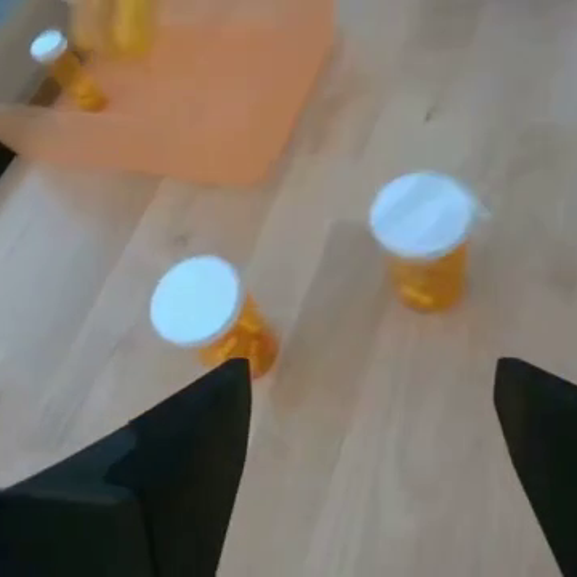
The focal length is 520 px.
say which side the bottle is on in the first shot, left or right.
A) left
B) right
A
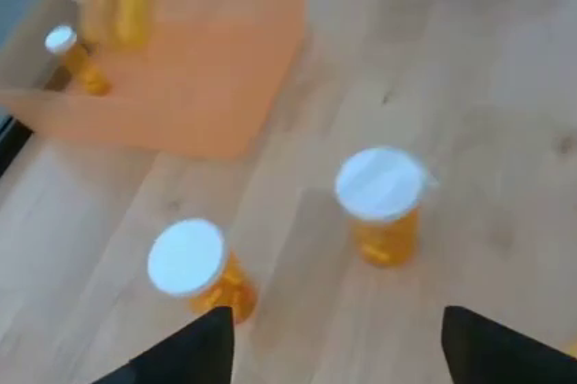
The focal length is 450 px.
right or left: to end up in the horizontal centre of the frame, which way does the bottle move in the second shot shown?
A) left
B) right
B
